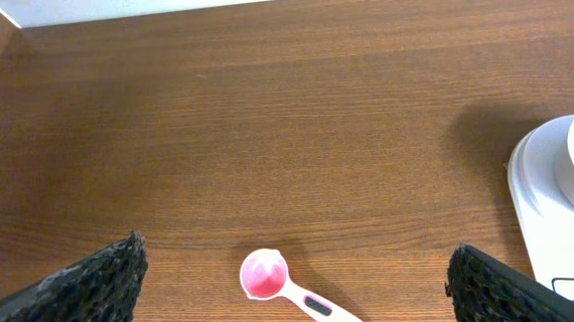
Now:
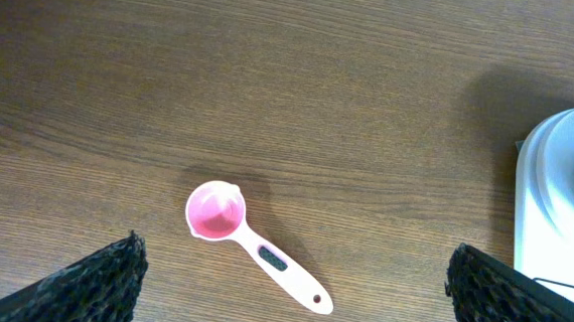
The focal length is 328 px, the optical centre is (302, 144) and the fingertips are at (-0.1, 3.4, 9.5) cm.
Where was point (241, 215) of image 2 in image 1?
[285, 274]
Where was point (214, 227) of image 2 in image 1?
[265, 289]
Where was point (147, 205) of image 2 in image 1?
[208, 283]
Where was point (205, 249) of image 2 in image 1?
[261, 310]
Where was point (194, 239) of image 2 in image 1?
[251, 304]
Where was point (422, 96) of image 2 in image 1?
[412, 145]
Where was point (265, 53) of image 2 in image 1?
[279, 142]
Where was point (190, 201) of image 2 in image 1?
[242, 270]
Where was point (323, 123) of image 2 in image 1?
[337, 185]
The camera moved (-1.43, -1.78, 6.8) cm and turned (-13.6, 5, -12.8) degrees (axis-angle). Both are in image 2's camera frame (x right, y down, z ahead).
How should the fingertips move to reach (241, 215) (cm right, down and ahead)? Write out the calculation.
Match in image 1: (285, 274)
Lens distortion: small
Without the rotation = (285, 274) rotated by (13.6, -5, 12.8) degrees = (239, 182)
Shift in y = 182 − 215 = -33 px
Pixels from centre = 182 − 144 = 38 px
Depth = (focal length × move down − pixels from centre × move ahead) ÷ shift = (328 × (-1.78) − 38 × 6.8) ÷ (-33) = (-583.84 − 258.4) ÷ (-33) = -842.24 ÷ (-33) = 25.5 cm
Right of the camera = (x − centre x) × depth ÷ focal length = (241 − 302) × 25.5 ÷ 328 = -4.7 cm
Down from the camera = (y − centre y) × depth ÷ focal length = (215 − 144) × 25.5 ÷ 328 = 5.5 cm
Offset = (right, down, depth) − fingertips = (-4.7, 5.5, 25.5) − (-0.1, 3.4, 9.5) = (-4.6, 2.1, 16.0) cm
Between the fingers? no
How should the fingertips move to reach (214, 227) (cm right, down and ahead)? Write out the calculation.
Match in image 1: (265, 289)
Lens distortion: small
Without the rotation = (265, 289) rotated by (13.6, -5, 12.8) degrees = (218, 192)
Shift in y = 192 − 227 = -35 px
Pixels from centre = 192 − 144 = 48 px
Depth = (focal length × move down − pixels from centre × move ahead) ÷ shift = (328 × (-1.78) − 48 × 6.8) ÷ (-35) = (-583.84 − 326.4) ÷ (-35) = -910.24 ÷ (-35) = 26.0 cm
Right of the camera = (x − centre x) × depth ÷ focal length = (214 − 302) × 26.0 ÷ 328 = -7.0 cm
Down from the camera = (y − centre y) × depth ÷ focal length = (227 − 144) × 26.0 ÷ 328 = 6.6 cm
Offset = (right, down, depth) − fingertips = (-7.0, 6.6, 26.0) − (-0.1, 3.4, 9.5) = (-6.9, 3.2, 16.5) cm
Between the fingers? no
